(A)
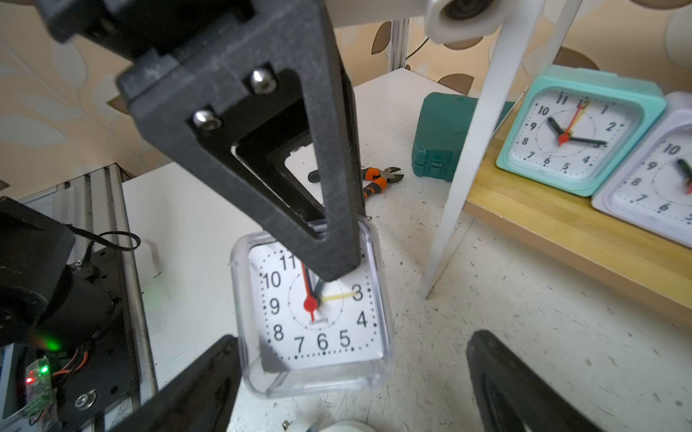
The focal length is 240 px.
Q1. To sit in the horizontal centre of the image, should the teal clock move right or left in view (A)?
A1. left

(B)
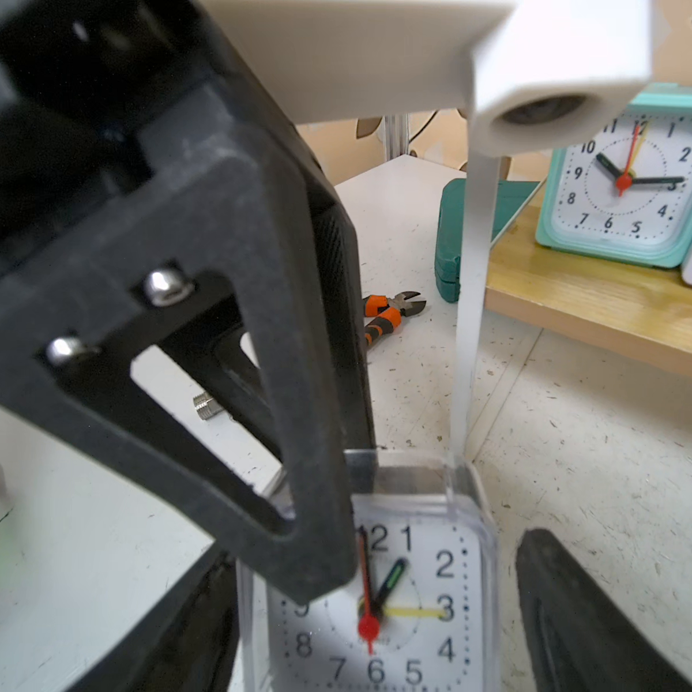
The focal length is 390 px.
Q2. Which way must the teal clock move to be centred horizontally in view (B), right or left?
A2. left

